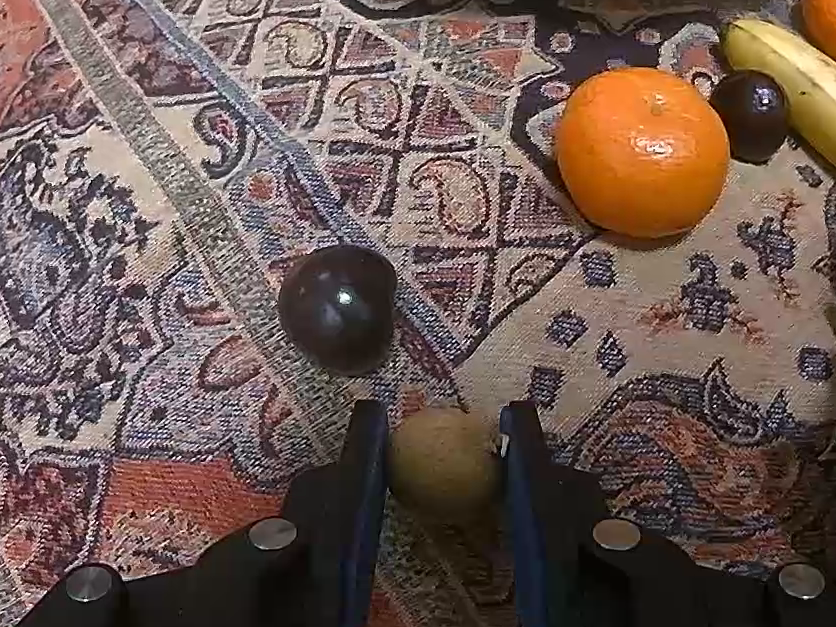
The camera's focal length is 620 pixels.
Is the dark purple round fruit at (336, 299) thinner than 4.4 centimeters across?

yes

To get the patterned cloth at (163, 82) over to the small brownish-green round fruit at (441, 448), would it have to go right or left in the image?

right

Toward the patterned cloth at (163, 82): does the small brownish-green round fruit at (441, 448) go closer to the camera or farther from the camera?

farther

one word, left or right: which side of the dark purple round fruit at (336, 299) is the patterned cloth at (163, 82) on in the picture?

left

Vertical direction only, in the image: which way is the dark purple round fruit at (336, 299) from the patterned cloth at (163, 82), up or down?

down

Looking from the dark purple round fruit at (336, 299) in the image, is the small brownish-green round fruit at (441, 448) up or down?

down

